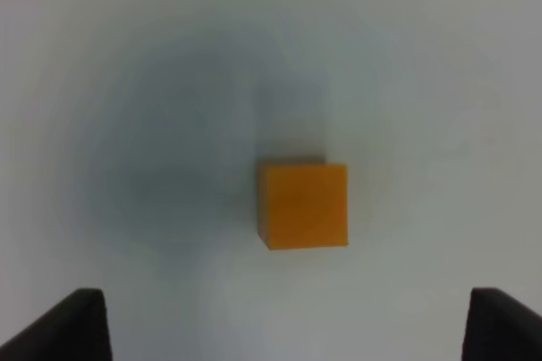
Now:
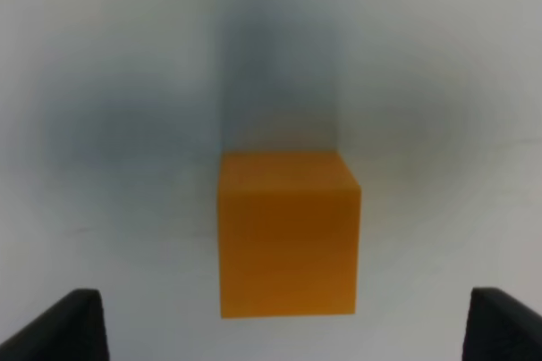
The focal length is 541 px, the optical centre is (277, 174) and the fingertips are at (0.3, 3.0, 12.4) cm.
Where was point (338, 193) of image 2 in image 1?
[333, 168]
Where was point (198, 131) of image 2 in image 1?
[240, 150]
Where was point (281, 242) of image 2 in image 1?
[299, 199]
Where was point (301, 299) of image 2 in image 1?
[313, 236]
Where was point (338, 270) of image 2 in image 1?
[334, 214]
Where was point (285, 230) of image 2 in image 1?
[302, 191]
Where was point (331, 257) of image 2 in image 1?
[330, 206]
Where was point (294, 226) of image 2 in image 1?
[307, 188]
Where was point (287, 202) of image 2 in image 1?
[303, 172]
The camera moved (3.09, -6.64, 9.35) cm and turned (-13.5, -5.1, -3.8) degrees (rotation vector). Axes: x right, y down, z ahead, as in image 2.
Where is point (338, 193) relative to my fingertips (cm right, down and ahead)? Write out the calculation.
Match in image 1: (333, 168)
Lens distortion: small
With the camera's turn undone = (333, 168) rotated by (13.5, 5.1, 3.8) degrees = (390, 42)
Parallax in y = 42 − 193 = -151 px
Pixels from centre = 42 − 174 = -132 px
Depth = (focal length × move down − pixels from centre × move ahead) ÷ parallax = (541 × (-6.64) − (-132) × 9.35) ÷ (-151) = (-3592.24 − (-1234.2)) ÷ (-151) = -2358.04 ÷ (-151) = 15.6 cm
Right of the camera = (x − centre x) × depth ÷ focal length = (338 − 277) × 15.6 ÷ 541 = 1.8 cm
Down from the camera = (y − centre y) × depth ÷ focal length = (193 − 174) × 15.6 ÷ 541 = 0.5 cm
From the fingertips = (right, down, depth) − fingertips = (1.8, 0.5, 15.6) − (0.3, 3.0, 12.4) = (1.5, -2.5, 3.2) cm
Between the fingers? no
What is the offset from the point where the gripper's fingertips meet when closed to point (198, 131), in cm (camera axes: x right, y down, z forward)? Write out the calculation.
Match in image 1: (240, 150)
Lens distortion: small
With the camera's turn undone = (240, 150) rotated by (13.5, 5.1, 3.8) degrees = (294, 18)
Parallax in y = 18 − 131 = -113 px
Pixels from centre = 18 − 174 = -156 px
Depth = (focal length × move down − pixels from centre × move ahead) ÷ parallax = (541 × (-6.64) − (-156) × 9.35) ÷ (-113) = (-3592.24 − (-1458.6)) ÷ (-113) = -2133.64 ÷ (-113) = 18.9 cm
Right of the camera = (x − centre x) × depth ÷ focal length = (198 − 277) × 18.9 ÷ 541 = -2.8 cm
Down from the camera = (y − centre y) × depth ÷ focal length = (131 − 174) × 18.9 ÷ 541 = -1.5 cm
From the fingertips = (right, down, depth) − fingertips = (-2.8, -1.5, 18.9) − (0.3, 3.0, 12.4) = (-3.1, -4.5, 6.5) cm
Between the fingers? no
